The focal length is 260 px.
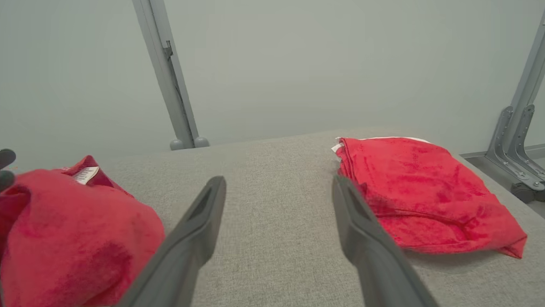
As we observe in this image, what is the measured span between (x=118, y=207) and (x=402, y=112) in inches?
31.27

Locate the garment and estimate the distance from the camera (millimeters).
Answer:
[76,234], 154 millimeters

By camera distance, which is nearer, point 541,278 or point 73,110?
point 541,278

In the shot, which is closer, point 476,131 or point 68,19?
point 68,19

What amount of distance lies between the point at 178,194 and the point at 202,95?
45.3 cm

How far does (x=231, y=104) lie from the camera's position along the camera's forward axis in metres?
0.739

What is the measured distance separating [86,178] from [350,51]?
64.8 cm

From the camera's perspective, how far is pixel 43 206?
0.509ft

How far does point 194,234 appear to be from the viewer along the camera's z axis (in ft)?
0.251

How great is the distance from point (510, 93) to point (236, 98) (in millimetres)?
820

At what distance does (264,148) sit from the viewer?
0.429 meters

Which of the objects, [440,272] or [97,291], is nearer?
[97,291]

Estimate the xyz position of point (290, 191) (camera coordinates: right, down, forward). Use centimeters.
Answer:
(2.1, 4.5, 31.4)

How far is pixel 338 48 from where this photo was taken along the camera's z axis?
68.5cm

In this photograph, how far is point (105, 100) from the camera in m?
0.705

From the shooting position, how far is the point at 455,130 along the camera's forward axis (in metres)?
0.833

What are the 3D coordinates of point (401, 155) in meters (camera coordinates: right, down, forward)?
(0.147, 0.003, 0.303)

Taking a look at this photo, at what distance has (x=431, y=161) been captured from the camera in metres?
0.306
